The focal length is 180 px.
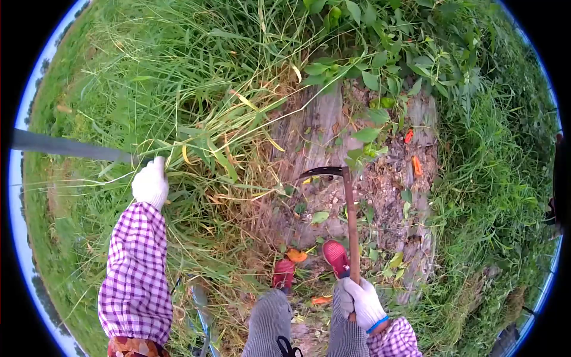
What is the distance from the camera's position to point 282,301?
0.644 meters

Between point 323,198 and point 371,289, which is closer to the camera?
point 371,289

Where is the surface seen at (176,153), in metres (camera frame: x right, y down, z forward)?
(-0.247, -0.068, 0.345)

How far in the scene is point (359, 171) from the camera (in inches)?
30.55

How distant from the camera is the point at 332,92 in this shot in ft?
2.370

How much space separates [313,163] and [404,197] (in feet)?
1.551

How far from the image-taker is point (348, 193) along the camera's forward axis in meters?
0.512

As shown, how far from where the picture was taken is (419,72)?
33.2cm

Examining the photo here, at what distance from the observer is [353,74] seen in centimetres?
36.4

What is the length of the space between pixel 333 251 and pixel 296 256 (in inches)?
6.82

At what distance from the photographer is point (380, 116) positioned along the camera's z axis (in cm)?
33.8

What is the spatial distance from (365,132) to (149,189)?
0.474m

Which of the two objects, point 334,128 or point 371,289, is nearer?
point 371,289

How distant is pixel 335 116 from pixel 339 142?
123mm

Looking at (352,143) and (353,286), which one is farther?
(352,143)

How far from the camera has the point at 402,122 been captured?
0.747 metres

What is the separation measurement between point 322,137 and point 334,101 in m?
0.180

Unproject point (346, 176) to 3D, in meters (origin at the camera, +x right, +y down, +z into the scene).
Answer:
(0.181, -0.025, 0.549)

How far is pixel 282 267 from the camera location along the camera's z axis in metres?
0.781

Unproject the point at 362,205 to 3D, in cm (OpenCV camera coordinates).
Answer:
(33.0, 9.2, 77.4)

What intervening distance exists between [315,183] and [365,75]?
511mm
